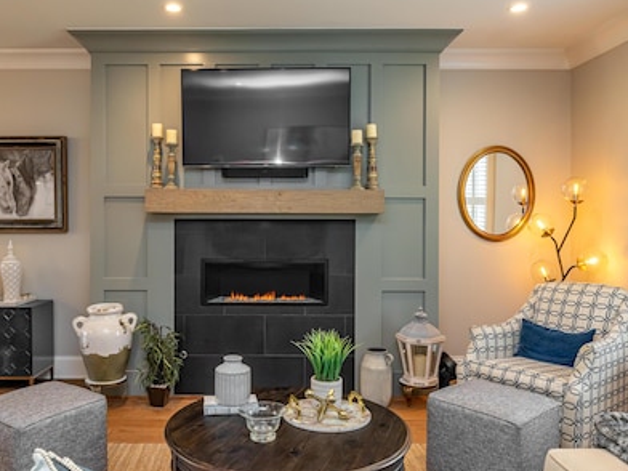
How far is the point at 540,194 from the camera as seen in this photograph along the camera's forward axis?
455 centimetres

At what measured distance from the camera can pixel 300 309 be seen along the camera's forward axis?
12.9ft

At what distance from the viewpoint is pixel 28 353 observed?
373cm

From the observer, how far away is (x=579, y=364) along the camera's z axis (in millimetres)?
2883

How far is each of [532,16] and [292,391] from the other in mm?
3030

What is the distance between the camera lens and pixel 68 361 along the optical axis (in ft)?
13.7

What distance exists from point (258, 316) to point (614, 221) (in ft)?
8.87

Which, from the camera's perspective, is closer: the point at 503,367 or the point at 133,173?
the point at 503,367

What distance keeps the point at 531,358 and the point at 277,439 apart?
197cm

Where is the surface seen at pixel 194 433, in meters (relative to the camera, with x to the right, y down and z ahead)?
(-0.48, 0.78, 2.04)

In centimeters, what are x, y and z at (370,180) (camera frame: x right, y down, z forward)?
(41, -41, 392)

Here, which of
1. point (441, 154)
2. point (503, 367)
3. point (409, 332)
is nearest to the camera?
point (503, 367)

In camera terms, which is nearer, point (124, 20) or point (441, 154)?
point (124, 20)

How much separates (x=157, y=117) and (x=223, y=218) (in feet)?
3.00

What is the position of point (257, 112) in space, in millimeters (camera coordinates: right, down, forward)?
(-429, -907, 3855)

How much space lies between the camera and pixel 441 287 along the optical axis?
14.7ft

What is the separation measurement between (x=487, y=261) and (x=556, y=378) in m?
1.72

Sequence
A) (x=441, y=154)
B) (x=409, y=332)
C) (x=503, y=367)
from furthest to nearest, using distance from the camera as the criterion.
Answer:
(x=441, y=154), (x=409, y=332), (x=503, y=367)

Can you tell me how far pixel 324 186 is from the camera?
157 inches

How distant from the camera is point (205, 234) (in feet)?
12.9

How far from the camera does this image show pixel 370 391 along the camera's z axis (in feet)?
10.2

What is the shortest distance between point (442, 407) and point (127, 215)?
2615 mm

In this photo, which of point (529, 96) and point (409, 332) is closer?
point (409, 332)
